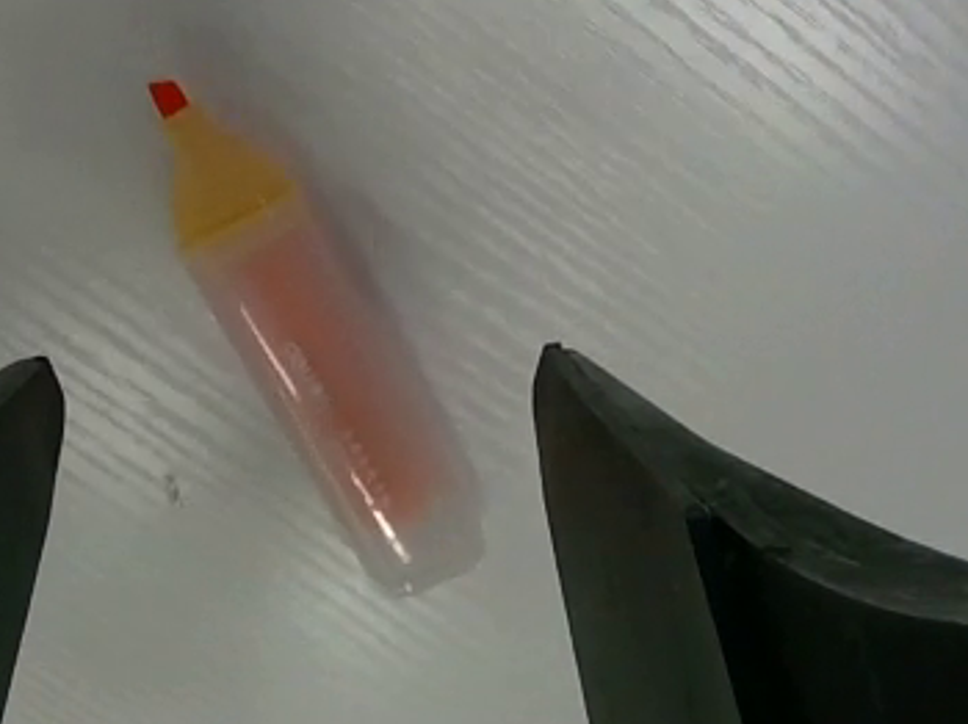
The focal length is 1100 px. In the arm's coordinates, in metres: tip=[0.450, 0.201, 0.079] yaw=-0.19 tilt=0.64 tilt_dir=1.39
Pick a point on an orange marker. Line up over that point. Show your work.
Orange marker: pixel (319, 349)
Going straight down, the gripper lands at: (306, 285)
Error right in the image: about 0.002 m
Error up in the image: about -0.013 m
Image right, in the arm's axes = (cos(yaw), sin(yaw)) = (cos(-0.19), sin(-0.19)) = (0.982, -0.189)
Image up, in the arm's axes = (-sin(yaw), cos(yaw)) = (0.189, 0.982)
Move = error right * image right + error up * image up = 0.002 * (0.982, -0.189) + (-0.013) * (0.189, 0.982) = (0.000, -0.013) m
New position = tip + move = (0.450, 0.201) + (0.000, -0.013) = (0.450, 0.188) m
Distance to move = sqrt(0.000^2 + (-0.013)^2) = 0.013 m
Lined up before the move (within 0.02 m)? 0.013 < 0.02, so yes
